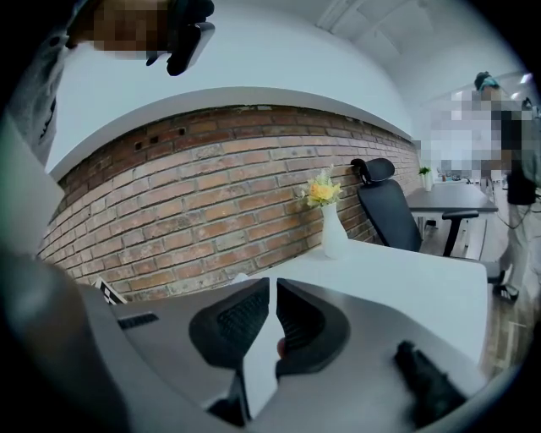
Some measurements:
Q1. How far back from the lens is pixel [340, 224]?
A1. It's 17.0 inches away.

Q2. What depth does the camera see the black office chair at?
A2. It's 21.2 inches away.

